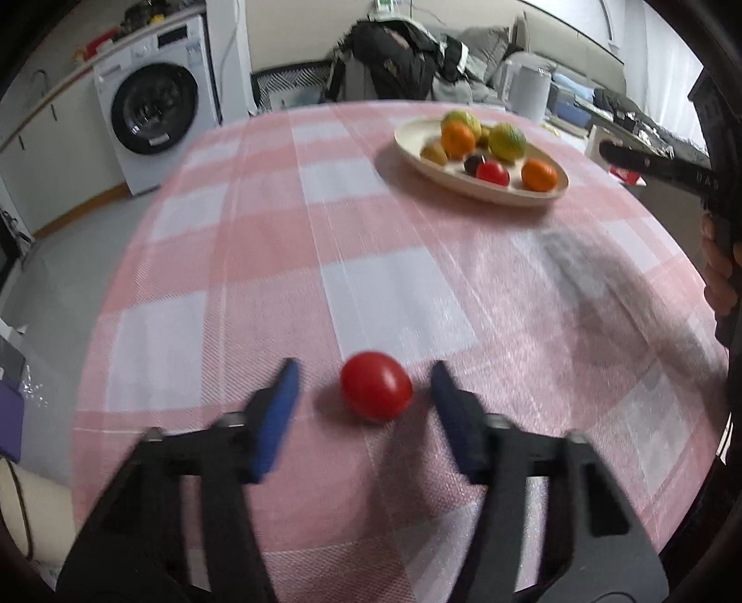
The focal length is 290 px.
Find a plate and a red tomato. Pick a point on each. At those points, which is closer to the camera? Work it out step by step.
Plate: at (411, 137), depth: about 28.9 cm
Red tomato: at (374, 384), depth: about 10.2 cm
Compare the depths: 10.2 < 28.9
Closer to the camera: red tomato
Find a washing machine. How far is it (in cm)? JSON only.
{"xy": [148, 118], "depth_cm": 94.9}
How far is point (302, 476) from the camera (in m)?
0.100
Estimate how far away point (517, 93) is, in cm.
67.6
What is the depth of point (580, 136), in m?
0.805
